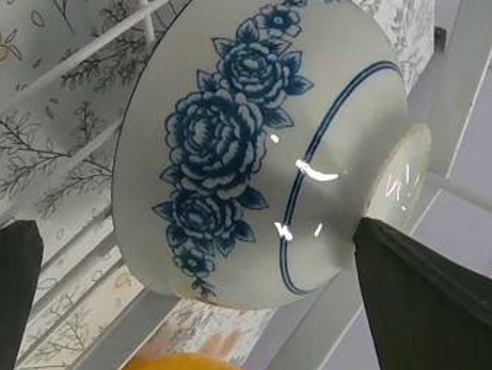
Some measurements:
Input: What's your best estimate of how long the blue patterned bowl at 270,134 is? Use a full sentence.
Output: Tip to tip, the blue patterned bowl at 270,134 measures about 9.2 centimeters.
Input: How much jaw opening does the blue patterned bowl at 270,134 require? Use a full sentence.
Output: The blue patterned bowl at 270,134 has a width of 6.6 centimeters.
